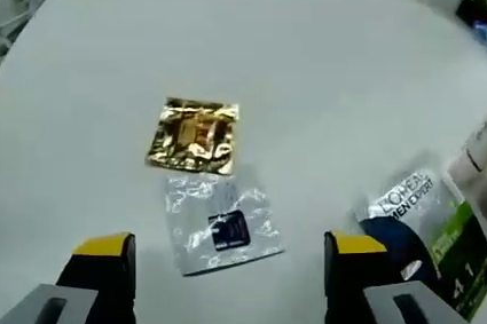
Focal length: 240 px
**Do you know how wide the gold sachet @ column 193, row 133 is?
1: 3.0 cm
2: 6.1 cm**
2

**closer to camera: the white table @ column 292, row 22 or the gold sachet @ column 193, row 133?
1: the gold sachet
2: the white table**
1

